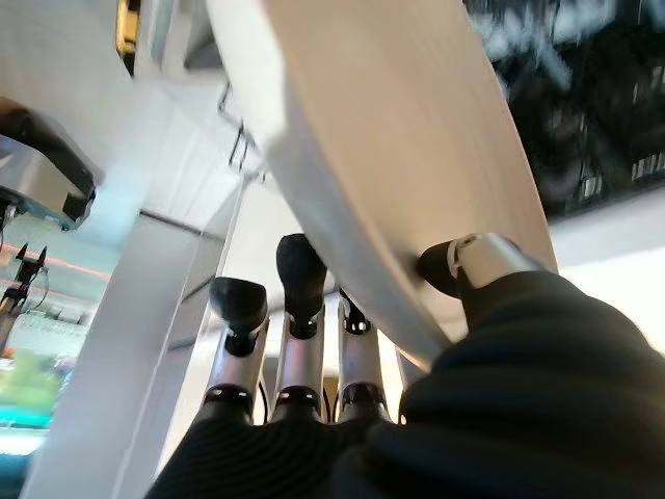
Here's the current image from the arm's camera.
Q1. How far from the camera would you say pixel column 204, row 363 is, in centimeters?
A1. Pixel column 204, row 363 sits about 110.5 centimeters away.

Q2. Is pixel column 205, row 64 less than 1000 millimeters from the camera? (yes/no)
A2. Yes

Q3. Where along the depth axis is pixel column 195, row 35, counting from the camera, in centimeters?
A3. 42.2 centimeters or so.

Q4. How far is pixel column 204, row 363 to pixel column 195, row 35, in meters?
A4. Roughly 0.991 meters in a straight line.

